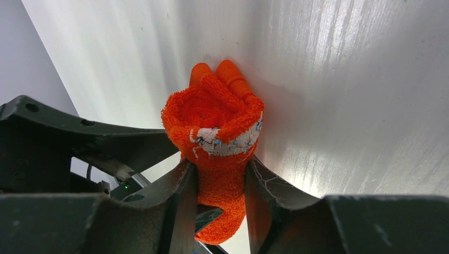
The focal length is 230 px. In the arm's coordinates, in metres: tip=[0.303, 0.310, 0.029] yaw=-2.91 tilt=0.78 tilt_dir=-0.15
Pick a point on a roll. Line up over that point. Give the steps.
Roll: pixel (214, 114)
Going straight down, the gripper lands at: (242, 137)
Offset right in the image ≈ -0.002 m
Offset up in the image ≈ 0.030 m
Image right, in the arm's axes = (cos(yaw), sin(yaw)) = (cos(-2.91), sin(-2.91)) = (-0.973, -0.230)
Image up, in the arm's axes = (-sin(yaw), cos(yaw)) = (0.230, -0.973)
Move = offset right * image right + offset up * image up = -0.002 * (-0.973, -0.230) + 0.030 * (0.230, -0.973) = (0.009, -0.029) m
Goal = tip + move = (0.303, 0.310) + (0.009, -0.029) = (0.312, 0.281) m
Length of the move = sqrt(0.009^2 + (-0.029)^2) = 0.030 m
Lined up before the move (within 0.02 m)? 0.030 >= 0.02, so no
